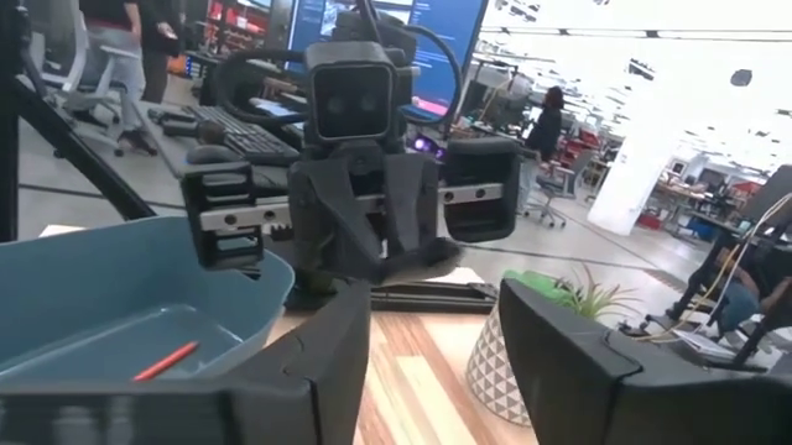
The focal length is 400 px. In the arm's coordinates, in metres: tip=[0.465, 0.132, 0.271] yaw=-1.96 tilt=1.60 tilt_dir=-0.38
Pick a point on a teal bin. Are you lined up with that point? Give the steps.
Teal bin: pixel (111, 297)
Where the gripper would land if it went straight down: below the image
Error right in the image: about -0.244 m
Error up in the image: about 0.279 m
Image right, in the arm's axes = (cos(yaw), sin(yaw)) = (cos(-1.96), sin(-1.96)) = (-0.379, -0.925)
Image up, in the arm's axes = (-sin(yaw), cos(yaw)) = (0.925, -0.379)
Move = error right * image right + error up * image up = -0.244 * (-0.379, -0.925) + 0.279 * (0.925, -0.379) = (0.351, 0.120) m
Target = tip + move = (0.465, 0.132) + (0.351, 0.120) = (0.816, 0.252) m
Length of the move = sqrt(0.351^2 + 0.120^2) = 0.371 m
Lined up (within 0.02 m)? 0.371 >= 0.02, so no
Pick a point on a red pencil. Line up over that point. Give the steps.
Red pencil: pixel (163, 365)
Where the gripper would land if it went straight down: below the image
Error right in the image: about -0.164 m
Error up in the image: about 0.242 m
Image right, in the arm's axes = (cos(yaw), sin(yaw)) = (cos(-1.96), sin(-1.96)) = (-0.379, -0.925)
Image up, in the arm's axes = (-sin(yaw), cos(yaw)) = (0.925, -0.379)
Move = error right * image right + error up * image up = -0.164 * (-0.379, -0.925) + 0.242 * (0.925, -0.379) = (0.286, 0.060) m
Target = tip + move = (0.465, 0.132) + (0.286, 0.060) = (0.751, 0.192) m
Length of the move = sqrt(0.286^2 + 0.060^2) = 0.292 m
Lined up before moving (within 0.02 m)? 0.292 >= 0.02, so no
